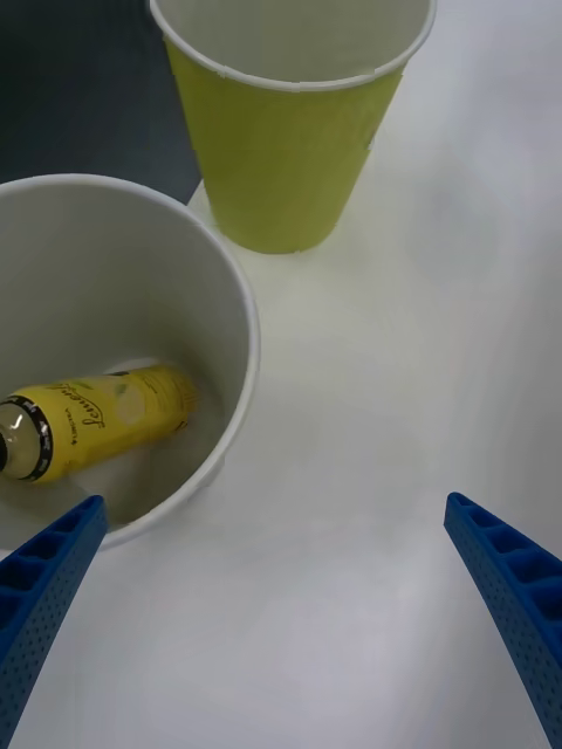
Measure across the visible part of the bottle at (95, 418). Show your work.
Real size: about 5.9 cm
Edge pixels: (88, 378), (103, 459)
Apparent size = sqrt((103 - 88)^2 + (459 - 378)^2) = 82 px
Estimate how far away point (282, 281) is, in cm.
50.9
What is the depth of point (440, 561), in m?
0.421
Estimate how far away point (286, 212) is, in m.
0.441
